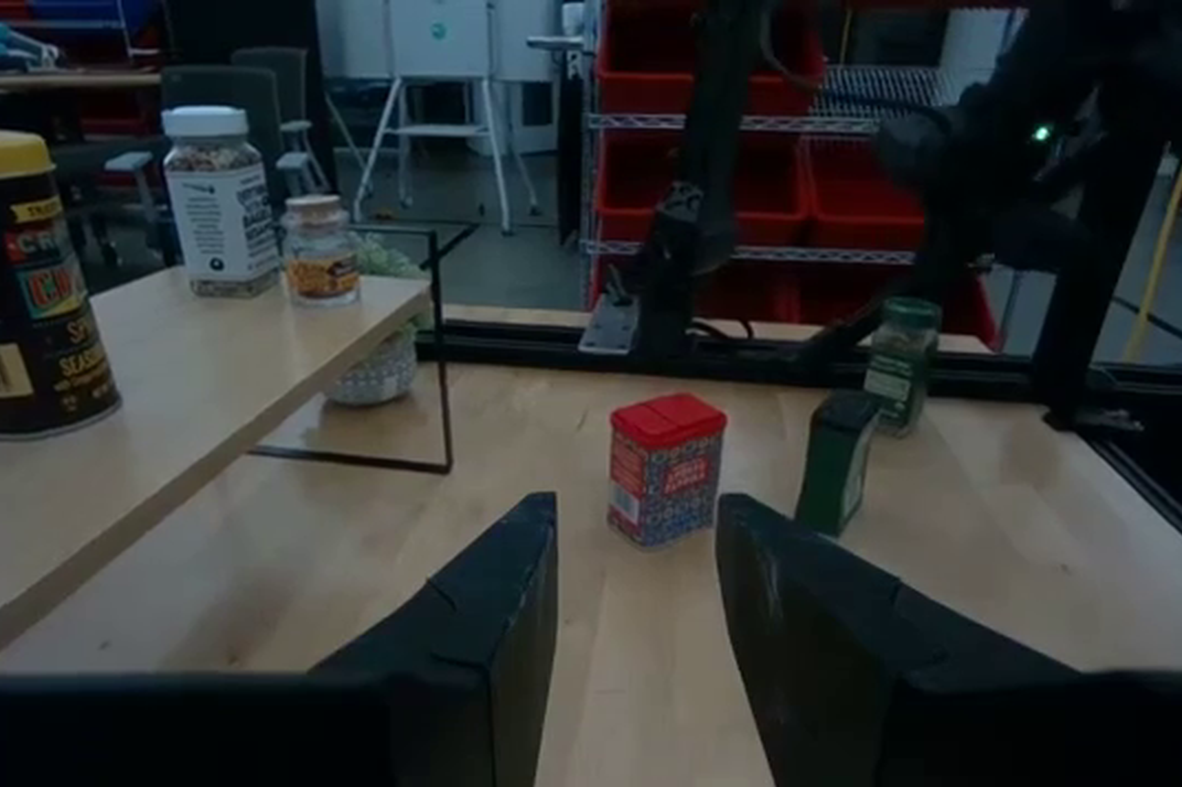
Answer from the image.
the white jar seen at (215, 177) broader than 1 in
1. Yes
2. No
1.

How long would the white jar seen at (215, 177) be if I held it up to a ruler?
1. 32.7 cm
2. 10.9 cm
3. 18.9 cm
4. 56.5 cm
2.

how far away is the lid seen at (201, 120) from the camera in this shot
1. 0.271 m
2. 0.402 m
2.

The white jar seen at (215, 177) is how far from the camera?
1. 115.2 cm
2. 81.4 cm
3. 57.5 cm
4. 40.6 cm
4.

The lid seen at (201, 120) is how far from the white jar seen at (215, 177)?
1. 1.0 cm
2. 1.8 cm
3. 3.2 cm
3.

